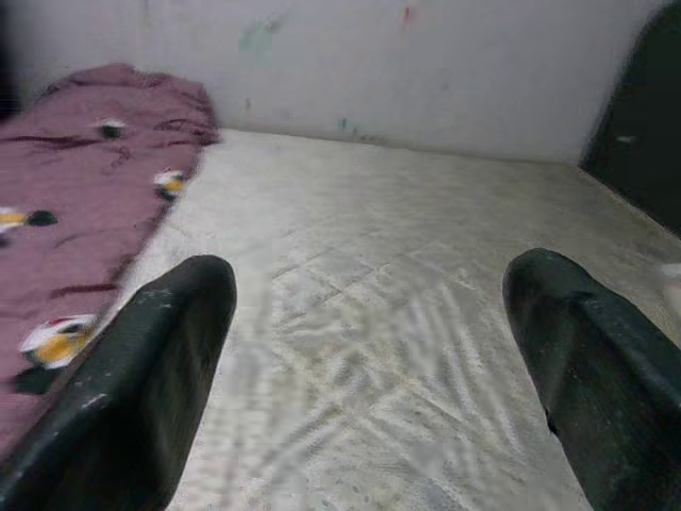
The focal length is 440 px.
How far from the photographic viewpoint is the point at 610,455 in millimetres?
67

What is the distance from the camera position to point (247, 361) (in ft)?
1.861

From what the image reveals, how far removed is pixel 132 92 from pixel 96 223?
1.750ft

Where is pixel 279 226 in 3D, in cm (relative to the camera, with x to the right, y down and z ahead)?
(-12.7, -6.2, 86.3)

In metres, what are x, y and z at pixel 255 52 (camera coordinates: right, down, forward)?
(-0.243, -0.574, 1.205)

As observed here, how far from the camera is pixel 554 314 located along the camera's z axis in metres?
0.081

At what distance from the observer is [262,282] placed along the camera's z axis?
2.324ft

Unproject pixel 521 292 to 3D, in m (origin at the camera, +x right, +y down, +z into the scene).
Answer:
(0.040, 0.008, 0.095)

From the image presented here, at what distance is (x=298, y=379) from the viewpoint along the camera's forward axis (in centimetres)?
55.4

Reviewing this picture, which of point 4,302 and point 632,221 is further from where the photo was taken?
point 632,221

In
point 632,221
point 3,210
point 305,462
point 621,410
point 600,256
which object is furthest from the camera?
point 632,221

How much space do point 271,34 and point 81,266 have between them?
853 millimetres

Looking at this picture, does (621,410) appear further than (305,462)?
No

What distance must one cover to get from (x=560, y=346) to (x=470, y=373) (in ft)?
1.844

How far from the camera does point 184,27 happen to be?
3.772 ft

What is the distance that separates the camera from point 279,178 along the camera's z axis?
1049mm

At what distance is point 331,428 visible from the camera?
50.1 cm

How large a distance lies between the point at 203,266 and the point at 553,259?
7.5 centimetres

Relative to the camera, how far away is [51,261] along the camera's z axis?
0.642m

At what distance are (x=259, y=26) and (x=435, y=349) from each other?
1.004 metres

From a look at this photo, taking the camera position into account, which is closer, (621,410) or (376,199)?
(621,410)

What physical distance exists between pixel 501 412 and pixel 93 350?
577 mm

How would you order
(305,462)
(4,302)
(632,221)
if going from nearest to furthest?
(305,462), (4,302), (632,221)
